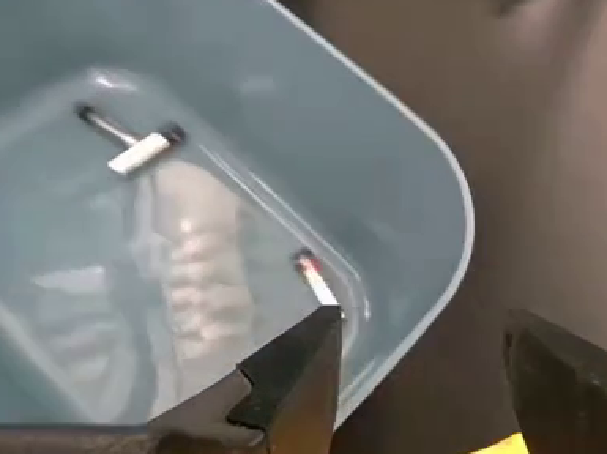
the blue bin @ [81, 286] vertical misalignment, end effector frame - Down 51mm
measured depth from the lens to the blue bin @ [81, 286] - 256mm
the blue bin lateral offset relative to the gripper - Left 160mm
